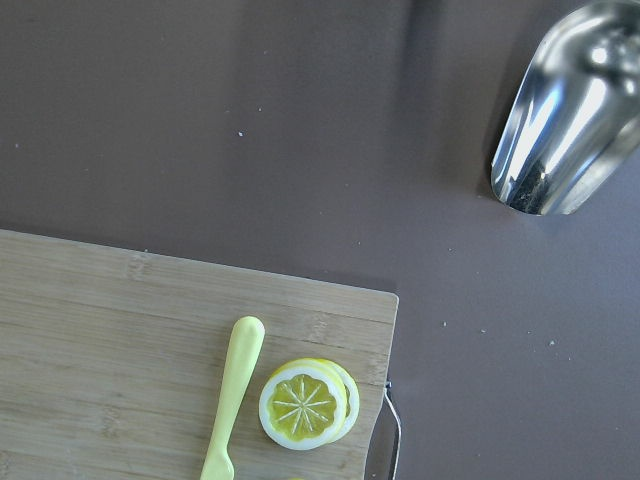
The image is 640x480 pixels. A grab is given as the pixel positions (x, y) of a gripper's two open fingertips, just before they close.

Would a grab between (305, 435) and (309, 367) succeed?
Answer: No

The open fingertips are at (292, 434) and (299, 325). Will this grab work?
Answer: No

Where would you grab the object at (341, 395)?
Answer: [[245, 397], [372, 404]]

